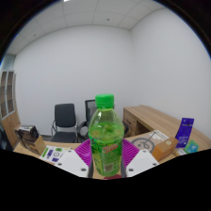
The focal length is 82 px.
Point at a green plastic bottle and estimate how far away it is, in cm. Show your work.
Position in the image: (105, 132)
Edge pixels: (88, 135), (123, 135)
Size in the image = 123 - 88 = 35 px
Physical size ≈ 4.4 cm
Distance = focal length * physical size / size in the image = 82 * 4.4 / 35 = 10.3 cm
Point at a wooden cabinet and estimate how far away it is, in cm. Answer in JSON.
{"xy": [151, 120], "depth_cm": 74.6}
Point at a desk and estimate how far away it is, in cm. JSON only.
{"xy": [68, 145], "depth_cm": 42.5}
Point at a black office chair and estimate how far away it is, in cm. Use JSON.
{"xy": [64, 121], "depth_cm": 118.7}
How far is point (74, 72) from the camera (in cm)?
139.6
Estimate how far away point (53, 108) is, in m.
1.442
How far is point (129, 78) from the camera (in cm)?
163.4
